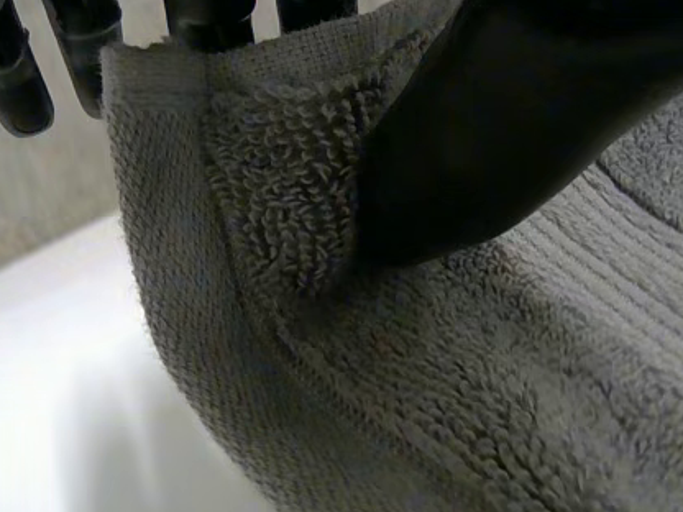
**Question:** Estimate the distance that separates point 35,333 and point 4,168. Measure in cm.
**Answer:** The distance of point 35,333 from point 4,168 is about 21.4 cm.

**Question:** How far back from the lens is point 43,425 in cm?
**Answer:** Point 43,425 is at a depth of 27.2 cm.

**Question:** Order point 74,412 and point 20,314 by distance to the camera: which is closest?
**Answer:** Looking at point 74,412 and point 20,314, the camera sits closer to point 74,412.

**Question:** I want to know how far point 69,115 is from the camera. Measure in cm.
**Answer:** From the viewpoint of this photo, point 69,115 is 53.3 cm away.

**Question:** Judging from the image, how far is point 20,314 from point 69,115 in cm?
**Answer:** The 3D distance between point 20,314 and point 69,115 comes to 19.9 cm.

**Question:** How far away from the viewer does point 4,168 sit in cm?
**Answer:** From where the picture was taken, point 4,168 is about 52.0 cm away.

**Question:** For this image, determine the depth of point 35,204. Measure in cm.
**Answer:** The estimated depth of point 35,204 from the camera is 53.7 cm.

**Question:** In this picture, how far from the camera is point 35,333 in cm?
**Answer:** Relative to the camera, point 35,333 sits at a depth of 37.1 cm.

